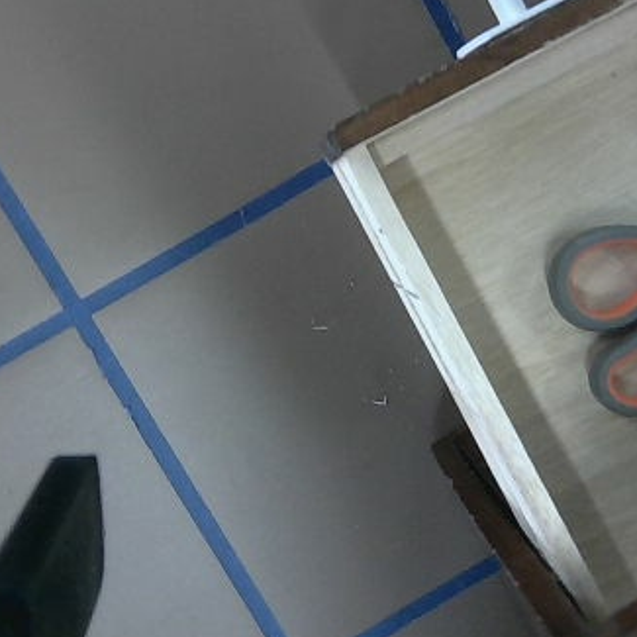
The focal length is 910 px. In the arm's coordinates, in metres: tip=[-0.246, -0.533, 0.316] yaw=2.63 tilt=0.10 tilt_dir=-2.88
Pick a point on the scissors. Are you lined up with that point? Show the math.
Scissors: pixel (612, 275)
Where the gripper would land: (280, 304)
Gap right in the image ≈ 0.123 m
Gap up in the image ≈ 0.026 m
Image right, in the arm's axes = (cos(yaw), sin(yaw)) = (cos(2.63), sin(2.63)) = (-0.872, 0.490)
Image up, in the arm's axes = (-sin(yaw), cos(yaw)) = (-0.490, -0.872)
Move = gap right × image right + gap up × image up = 0.123 × (-0.872, 0.490) + 0.026 × (-0.490, -0.872) = (-0.120, 0.038) m
New position = tip + move = (-0.246, -0.533) + (-0.120, 0.038) = (-0.366, -0.495) m
Distance to move = √((-0.120)² + 0.038²) = 0.126 m
Lined up (within 0.02 m)? 0.126 ≥ 0.02, so no
